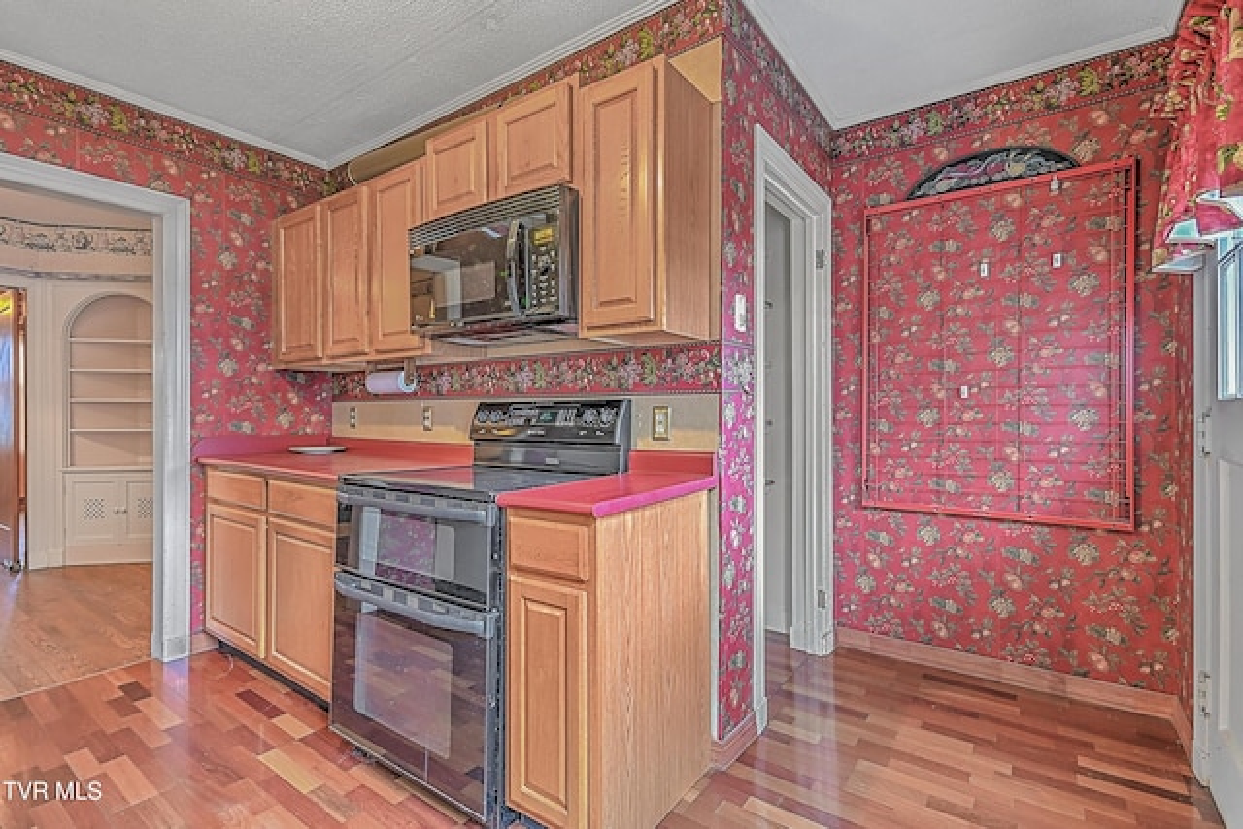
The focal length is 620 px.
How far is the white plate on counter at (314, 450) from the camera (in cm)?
323.9
